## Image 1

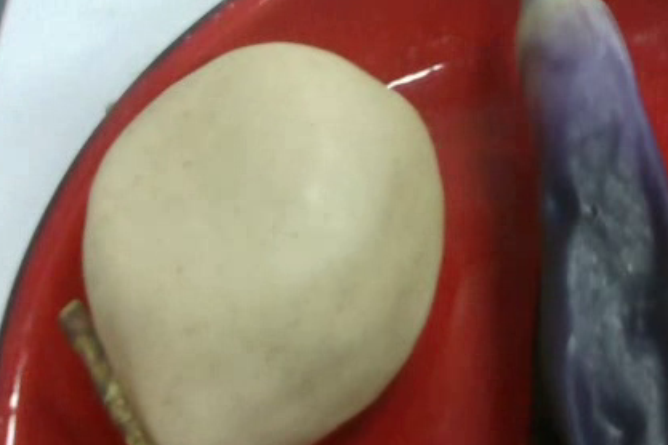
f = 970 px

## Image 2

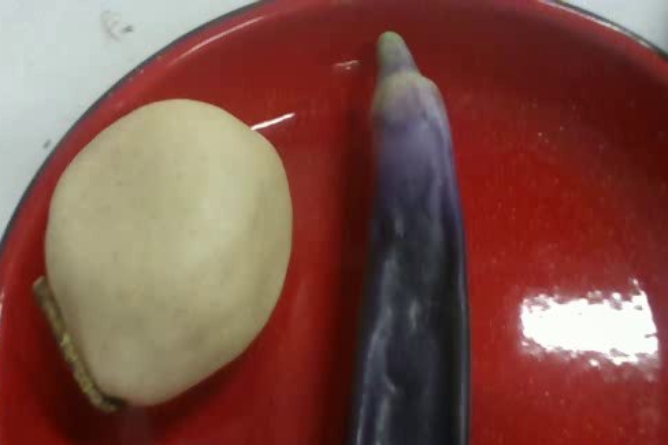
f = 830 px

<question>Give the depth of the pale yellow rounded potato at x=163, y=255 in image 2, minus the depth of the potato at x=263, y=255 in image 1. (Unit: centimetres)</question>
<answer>4.3</answer>
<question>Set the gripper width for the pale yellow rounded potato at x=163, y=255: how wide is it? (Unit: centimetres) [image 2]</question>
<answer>8.0</answer>
